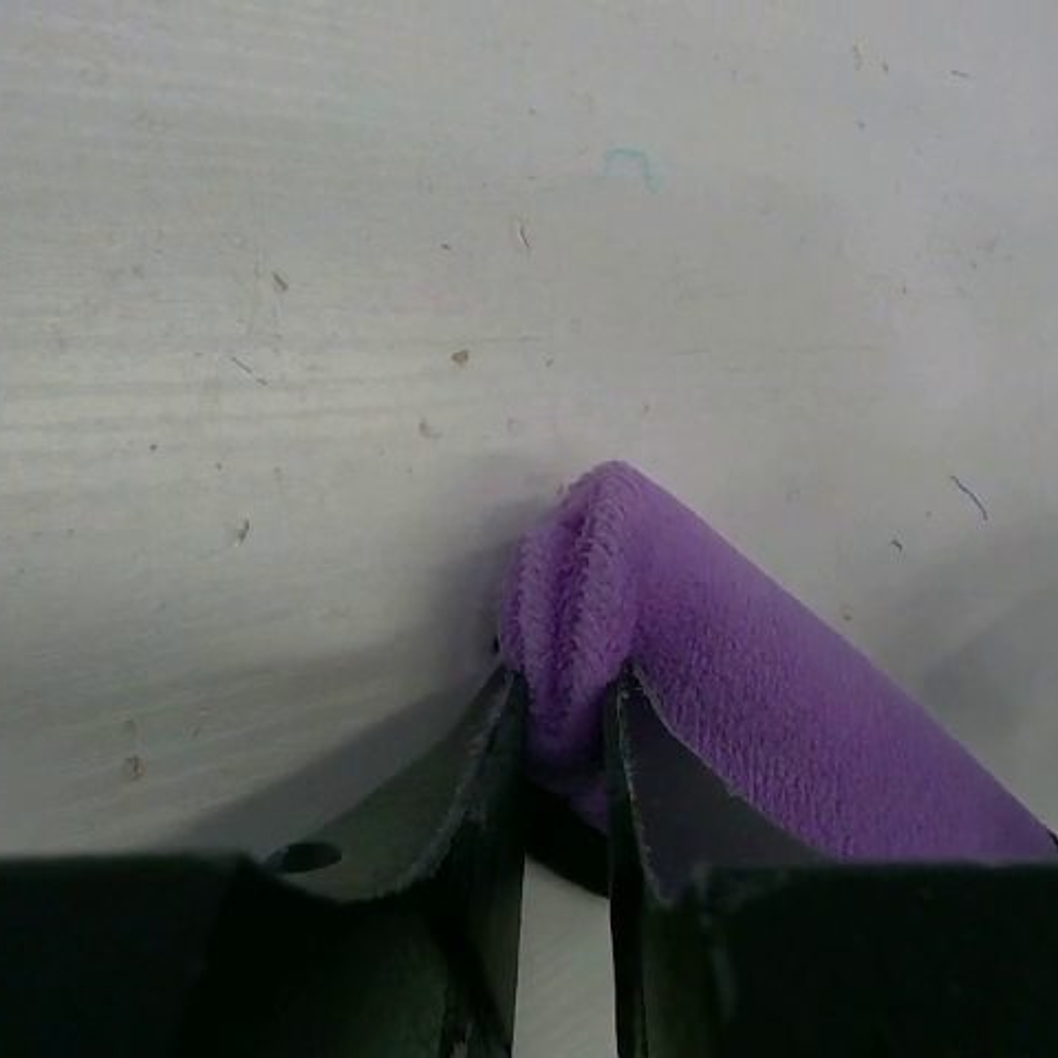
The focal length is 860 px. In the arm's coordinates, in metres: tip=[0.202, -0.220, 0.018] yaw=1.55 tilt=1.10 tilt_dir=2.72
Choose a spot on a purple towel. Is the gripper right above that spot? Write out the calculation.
Purple towel: pixel (622, 578)
Spot straight below the gripper: (528, 675)
Offset right in the picture ≈ -0.003 m
Offset up in the picture ≈ 0.016 m
Picture right, in the arm's axes = (cos(yaw), sin(yaw)) = (cos(1.55), sin(1.55)) = (0.021, 1.000)
Picture up, in the arm's axes = (-sin(yaw), cos(yaw)) = (-1.000, 0.021)
Move = offset right * picture right + offset up * picture up = -0.003 * (0.021, 1.000) + 0.016 * (-1.000, 0.021) = (-0.016, -0.003) m
Target = tip + move = (0.202, -0.220) + (-0.016, -0.003) = (0.186, -0.223) m
Length of the move = sqrt((-0.016)^2 + (-0.003)^2) = 0.016 m
Lined up (within 0.02 m)? 0.016 < 0.02, so yes
